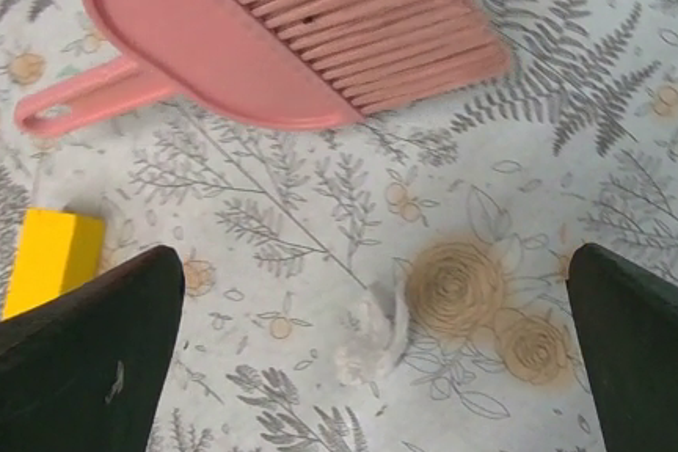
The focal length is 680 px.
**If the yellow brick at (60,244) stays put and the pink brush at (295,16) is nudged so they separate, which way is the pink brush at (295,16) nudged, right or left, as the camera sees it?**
Right

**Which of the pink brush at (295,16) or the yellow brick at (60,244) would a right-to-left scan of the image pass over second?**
The yellow brick

